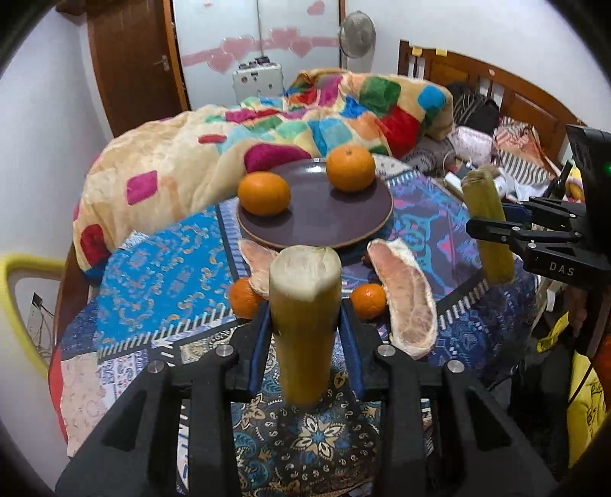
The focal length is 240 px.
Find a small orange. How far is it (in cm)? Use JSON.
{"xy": [351, 164], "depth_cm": 27.2}
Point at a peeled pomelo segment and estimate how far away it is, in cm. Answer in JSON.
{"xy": [412, 307], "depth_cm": 16.5}
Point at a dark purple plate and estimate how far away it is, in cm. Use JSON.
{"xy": [321, 216], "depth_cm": 28.3}
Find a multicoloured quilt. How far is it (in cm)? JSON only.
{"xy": [162, 171], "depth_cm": 46.3}
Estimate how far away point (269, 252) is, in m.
0.230
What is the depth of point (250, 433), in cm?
12.9
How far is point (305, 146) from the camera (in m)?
0.532
